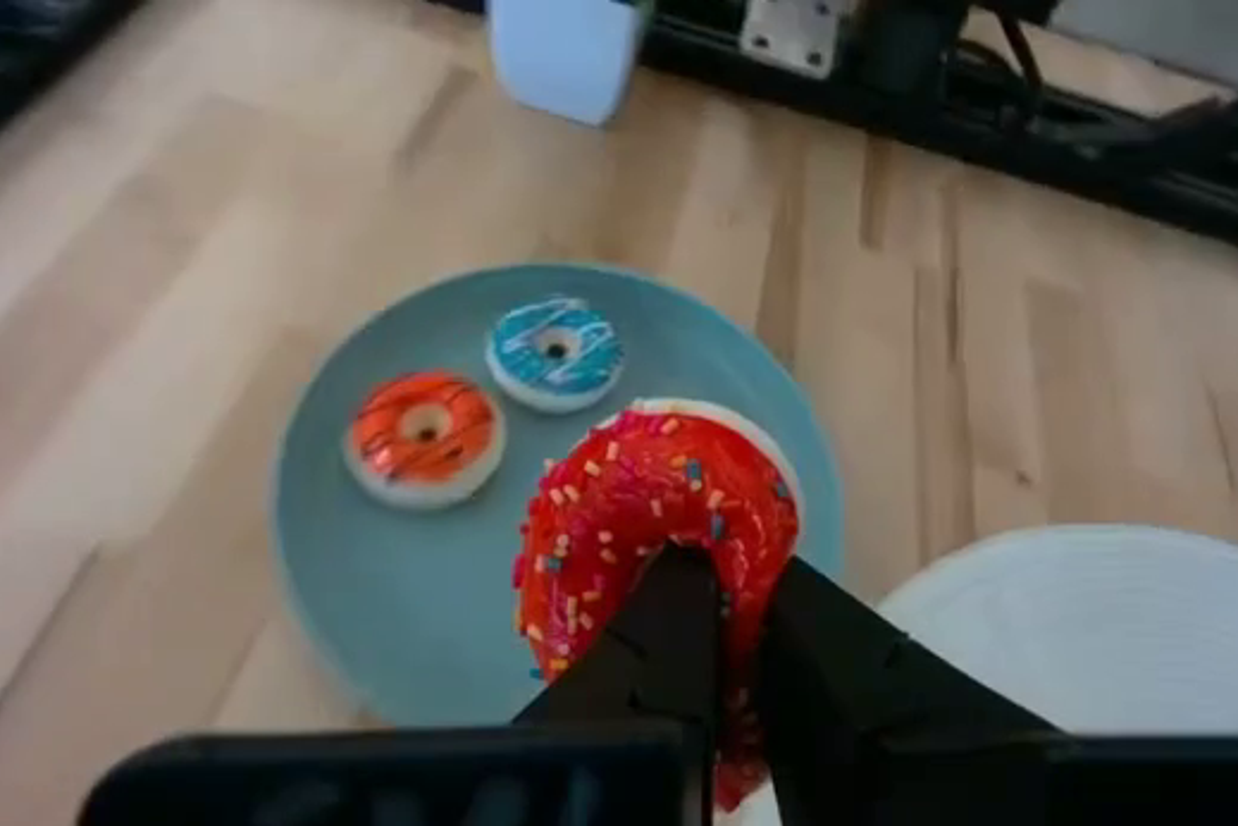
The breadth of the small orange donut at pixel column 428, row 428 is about 5.1 centimeters.
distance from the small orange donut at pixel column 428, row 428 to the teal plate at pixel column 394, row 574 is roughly 5.1 centimeters
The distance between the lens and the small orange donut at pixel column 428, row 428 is 26.6 centimeters.
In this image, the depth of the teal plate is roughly 24.8 centimeters.
